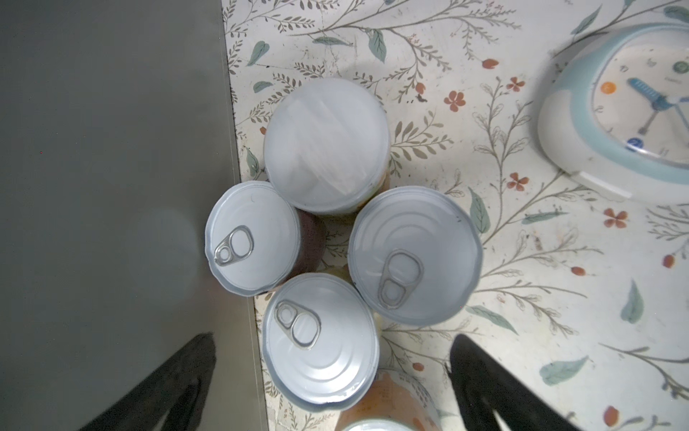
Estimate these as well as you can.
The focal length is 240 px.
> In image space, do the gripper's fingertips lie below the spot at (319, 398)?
no
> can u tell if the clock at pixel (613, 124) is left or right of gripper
right
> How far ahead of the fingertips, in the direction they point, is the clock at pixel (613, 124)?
about 95 millimeters
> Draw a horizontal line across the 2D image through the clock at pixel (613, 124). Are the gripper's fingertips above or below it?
below
